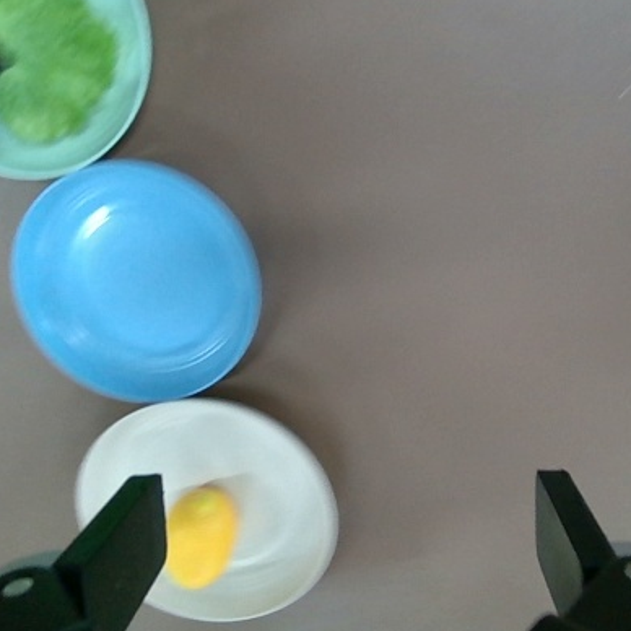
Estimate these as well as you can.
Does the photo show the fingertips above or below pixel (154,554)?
above

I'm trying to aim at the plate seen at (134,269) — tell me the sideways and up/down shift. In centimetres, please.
left 19.3 centimetres and up 0.9 centimetres

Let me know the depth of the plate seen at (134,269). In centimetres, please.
about 50.2 centimetres

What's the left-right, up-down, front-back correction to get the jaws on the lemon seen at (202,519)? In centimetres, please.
left 14.3 centimetres, down 19.9 centimetres and forward 33.4 centimetres

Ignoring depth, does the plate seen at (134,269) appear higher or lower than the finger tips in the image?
higher

